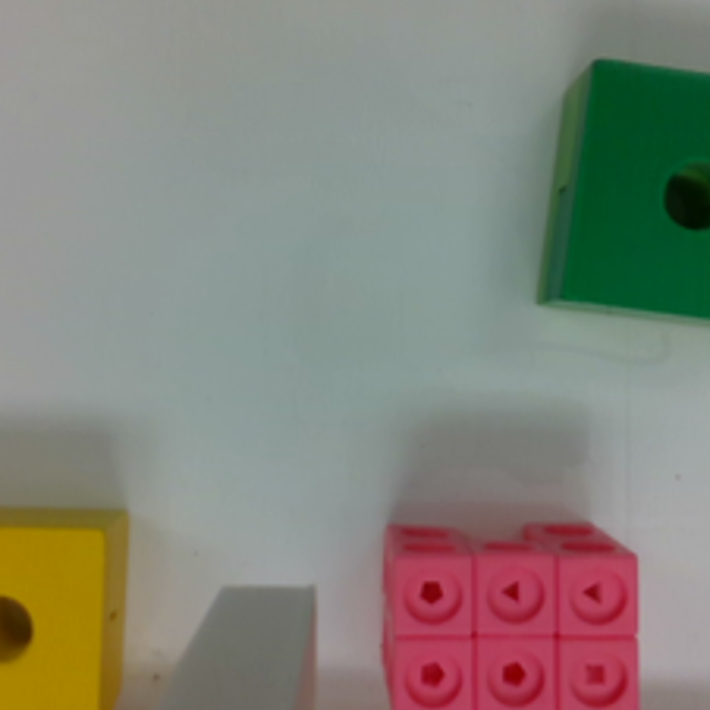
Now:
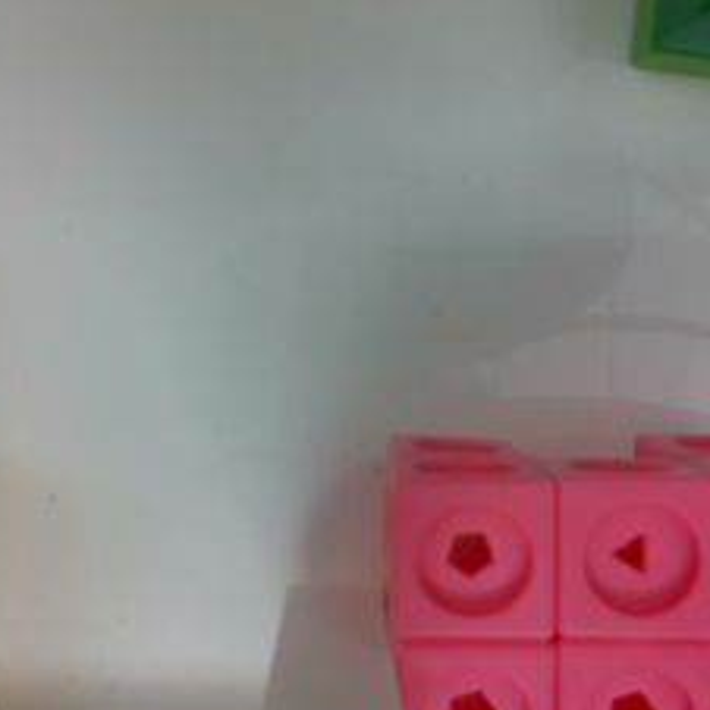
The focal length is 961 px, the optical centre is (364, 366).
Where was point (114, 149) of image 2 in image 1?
[235, 351]
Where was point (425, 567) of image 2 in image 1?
[406, 601]
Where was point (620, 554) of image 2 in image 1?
[506, 591]
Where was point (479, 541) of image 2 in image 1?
[435, 585]
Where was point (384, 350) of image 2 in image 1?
[390, 469]
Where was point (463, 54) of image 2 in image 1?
[438, 297]
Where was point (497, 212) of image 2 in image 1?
[458, 388]
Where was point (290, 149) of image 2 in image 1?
[337, 351]
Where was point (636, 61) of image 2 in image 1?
[538, 303]
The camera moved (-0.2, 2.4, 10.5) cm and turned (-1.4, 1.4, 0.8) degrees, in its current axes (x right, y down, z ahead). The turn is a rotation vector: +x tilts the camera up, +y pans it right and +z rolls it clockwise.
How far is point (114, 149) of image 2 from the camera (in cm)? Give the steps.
Same point in image 1: (235, 351)
Lens distortion: small
With the camera's turn undone = (235, 351) rotated by (1.4, -1.4, -0.8) degrees = (211, 329)
Disparity in y = 329 - 149 = 180 px
Pixels from centre = 329 - 366 = -37 px
Depth = (focal length * move down - pixels from centre * move ahead) / disparity = (961 * 2.4 - (-37) * 10.5) / 180 = (2306.4 - (-388.5)) / 180 = 2694.9 / 180 = 15.0 cm
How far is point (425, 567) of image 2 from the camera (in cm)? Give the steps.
Same point in image 1: (406, 601)
Lens distortion: small
With the camera's turn undone = (406, 601) rotated by (1.4, -1.4, -0.8) degrees = (385, 576)
Disparity in x = 385 - 425 = -40 px
Pixels from centre = 385 - 364 = 21 px
Depth = (focal length * move right - pixels from centre * move ahead) / disparity = (961 * (-0.2) - 21 * 10.5) / (-40) = (-192.2 - 220.5) / (-40) = -412.7 / (-40) = 10.3 cm
